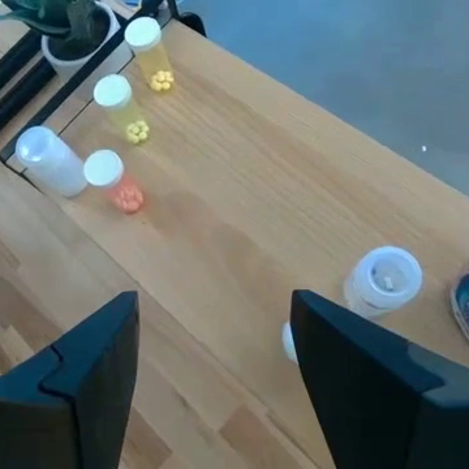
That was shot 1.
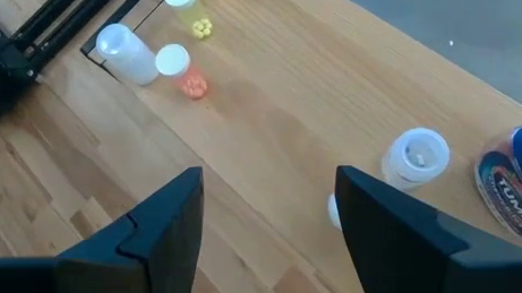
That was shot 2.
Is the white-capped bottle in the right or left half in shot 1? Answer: left
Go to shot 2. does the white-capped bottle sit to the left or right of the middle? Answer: left
